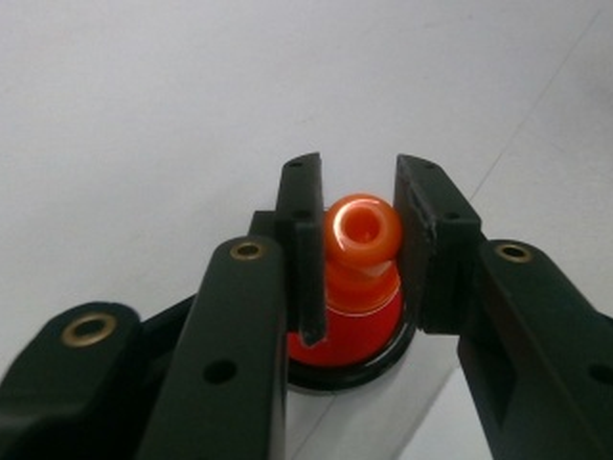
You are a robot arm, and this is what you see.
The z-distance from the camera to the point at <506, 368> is 6.7 centimetres.
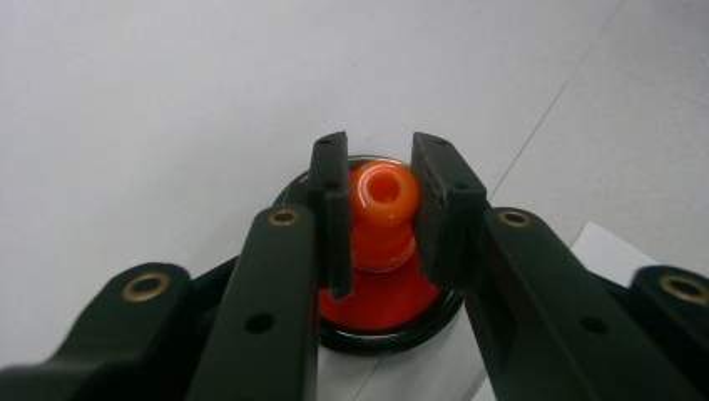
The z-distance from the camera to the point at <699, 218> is 13.8 centimetres.
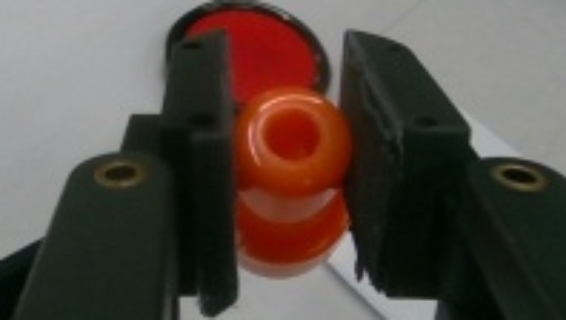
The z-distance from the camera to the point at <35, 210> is 20.0 centimetres.
